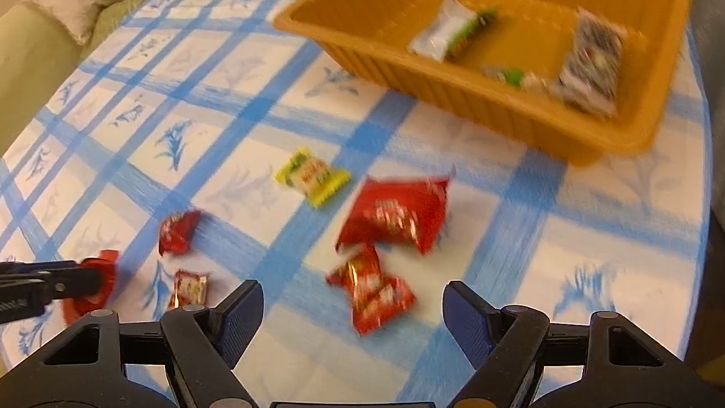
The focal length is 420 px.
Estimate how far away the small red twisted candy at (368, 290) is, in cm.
21.8
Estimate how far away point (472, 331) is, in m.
0.106
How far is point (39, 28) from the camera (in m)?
1.019
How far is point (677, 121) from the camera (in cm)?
22.0
